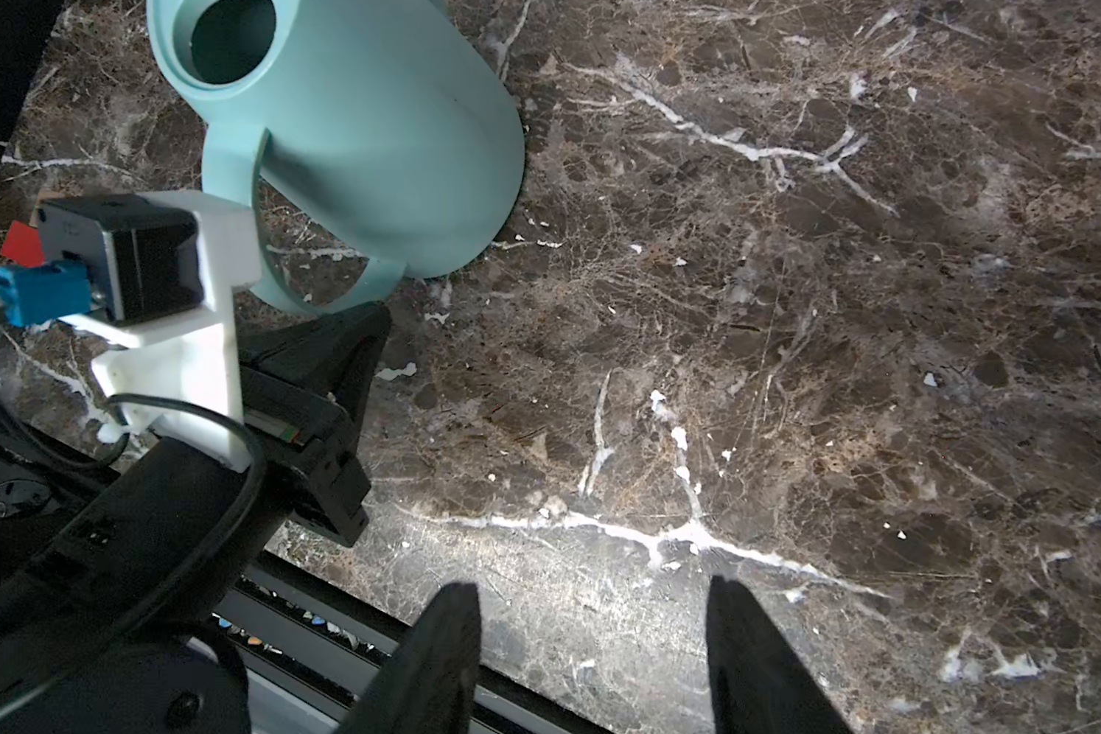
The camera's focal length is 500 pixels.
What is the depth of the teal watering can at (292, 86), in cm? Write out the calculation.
Real size ≈ 11.9 cm
Edges: (204, 120), (452, 26)
Apparent size = sqrt((452 - 204)^2 + (120 - 26)^2) = 265 px
Depth = focal length * real size / apparent size = 500 * 11.9 / 265 = 22.5 cm
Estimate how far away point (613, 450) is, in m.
0.303
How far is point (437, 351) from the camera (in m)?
0.338
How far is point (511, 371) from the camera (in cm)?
32.5
